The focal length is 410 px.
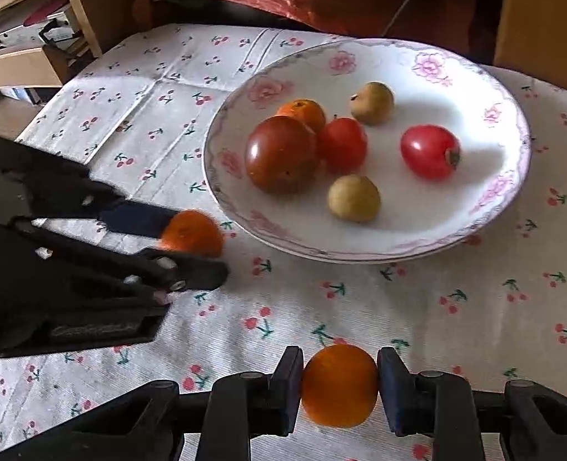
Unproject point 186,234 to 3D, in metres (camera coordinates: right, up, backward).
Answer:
(-0.049, -0.002, -0.203)

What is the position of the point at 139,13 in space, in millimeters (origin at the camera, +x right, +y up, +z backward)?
(-168, 242, -397)

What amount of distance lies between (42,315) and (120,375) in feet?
0.342

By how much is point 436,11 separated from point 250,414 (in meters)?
0.406

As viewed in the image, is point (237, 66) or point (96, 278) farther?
point (237, 66)

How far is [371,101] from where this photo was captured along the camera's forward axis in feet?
0.783

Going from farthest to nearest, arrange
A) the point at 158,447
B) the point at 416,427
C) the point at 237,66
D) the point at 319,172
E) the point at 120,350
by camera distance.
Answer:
the point at 237,66 > the point at 319,172 > the point at 120,350 > the point at 416,427 > the point at 158,447

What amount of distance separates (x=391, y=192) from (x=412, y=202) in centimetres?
1.4

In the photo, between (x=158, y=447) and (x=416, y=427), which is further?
(x=416, y=427)

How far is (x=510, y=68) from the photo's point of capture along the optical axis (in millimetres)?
254

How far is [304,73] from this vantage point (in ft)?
0.897

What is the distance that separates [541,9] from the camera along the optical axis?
206 millimetres

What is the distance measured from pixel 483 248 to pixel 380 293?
59 millimetres

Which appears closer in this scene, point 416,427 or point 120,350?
point 416,427

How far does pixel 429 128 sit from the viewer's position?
20.4cm

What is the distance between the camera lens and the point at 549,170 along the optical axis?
20.8 cm

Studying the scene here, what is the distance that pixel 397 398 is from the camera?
3.79 inches

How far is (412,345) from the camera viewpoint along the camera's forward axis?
17.2 centimetres

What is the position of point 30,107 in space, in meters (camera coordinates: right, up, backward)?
(-0.514, 0.249, -0.689)

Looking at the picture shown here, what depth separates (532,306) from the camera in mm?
167

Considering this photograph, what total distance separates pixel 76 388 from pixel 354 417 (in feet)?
0.508

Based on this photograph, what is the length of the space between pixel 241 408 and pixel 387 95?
210 mm

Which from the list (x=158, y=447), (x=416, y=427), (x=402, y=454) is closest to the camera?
(x=158, y=447)
